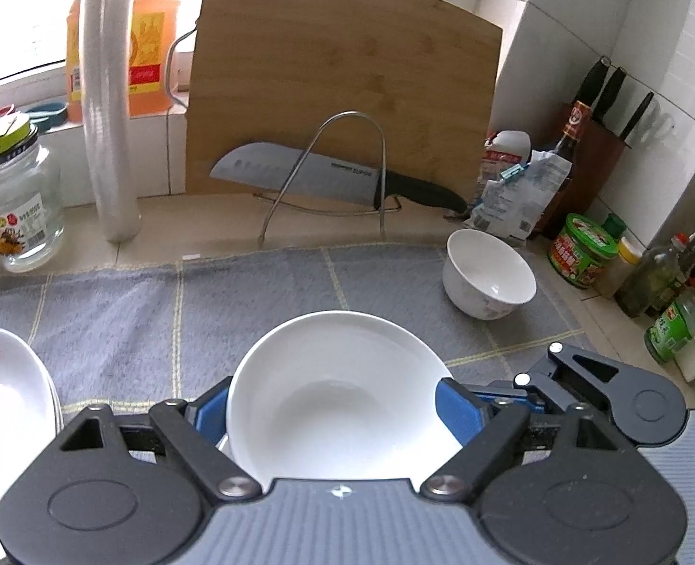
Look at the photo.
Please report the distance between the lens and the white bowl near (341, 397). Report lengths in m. Estimated at 0.159m.
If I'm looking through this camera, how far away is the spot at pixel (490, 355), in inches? Its depth is about 13.3in.
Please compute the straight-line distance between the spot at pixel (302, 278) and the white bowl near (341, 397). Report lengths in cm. I get 20.1cm.
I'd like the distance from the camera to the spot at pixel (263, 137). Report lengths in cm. Roughly 31.8cm.
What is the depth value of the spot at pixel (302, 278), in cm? It's roughly 34.8cm from the lens.
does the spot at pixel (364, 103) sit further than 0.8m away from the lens No
